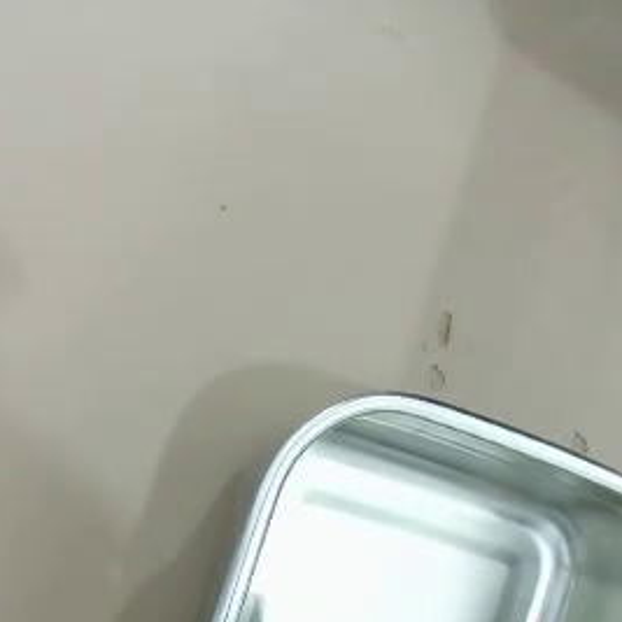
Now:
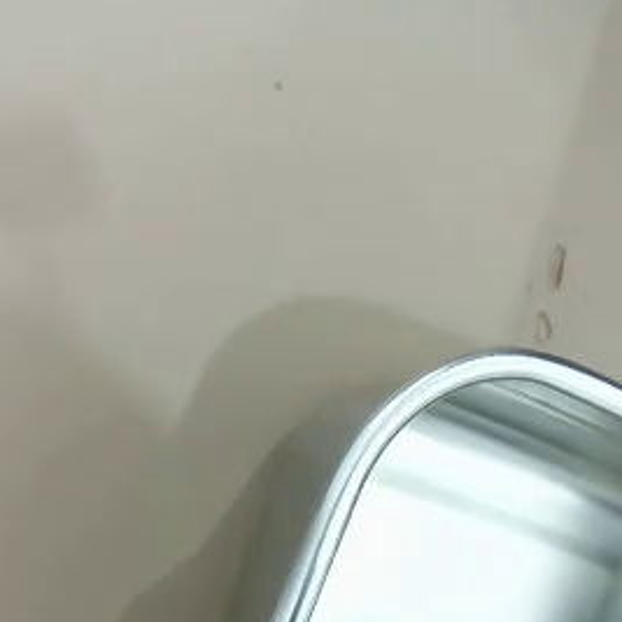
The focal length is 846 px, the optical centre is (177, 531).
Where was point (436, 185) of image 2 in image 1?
[340, 270]
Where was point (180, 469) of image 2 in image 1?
[151, 502]
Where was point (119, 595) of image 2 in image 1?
[109, 602]
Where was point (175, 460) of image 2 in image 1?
[147, 495]
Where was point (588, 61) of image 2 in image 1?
[464, 155]
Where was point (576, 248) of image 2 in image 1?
[459, 309]
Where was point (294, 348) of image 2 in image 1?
[234, 405]
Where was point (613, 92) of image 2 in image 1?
[487, 178]
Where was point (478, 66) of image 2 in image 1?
[371, 171]
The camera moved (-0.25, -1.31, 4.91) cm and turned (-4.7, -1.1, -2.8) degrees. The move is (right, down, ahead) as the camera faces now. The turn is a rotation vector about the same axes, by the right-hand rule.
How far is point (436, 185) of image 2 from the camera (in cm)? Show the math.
Same point in image 1: (340, 270)
Lens distortion: too large to triangulate
Estimated depth ~ 16.1 cm
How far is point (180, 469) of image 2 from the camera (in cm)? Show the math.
Same point in image 1: (151, 502)
Lens distortion: small
With the camera's turn undone = (151, 502) rotated by (4.7, 1.1, 2.8) degrees = (170, 431)
Parallax in y = 431 - 469 = -38 px
Pixels from centre = 431 - 531 = -100 px
Depth = (focal length * move down - pixels from centre * move ahead) / parallax = (846 * (-1.31) - (-100) * 4.91) / (-38) = (-1108.26 - (-491)) / (-38) = -617.26 / (-38) = 16.2 cm
